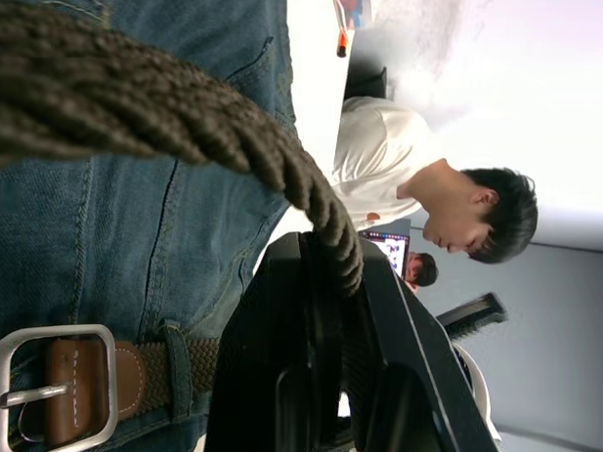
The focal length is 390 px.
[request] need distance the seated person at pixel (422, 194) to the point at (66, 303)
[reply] 86.4 centimetres
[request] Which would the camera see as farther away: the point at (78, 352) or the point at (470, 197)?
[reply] the point at (470, 197)
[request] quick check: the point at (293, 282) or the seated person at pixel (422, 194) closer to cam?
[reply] the point at (293, 282)
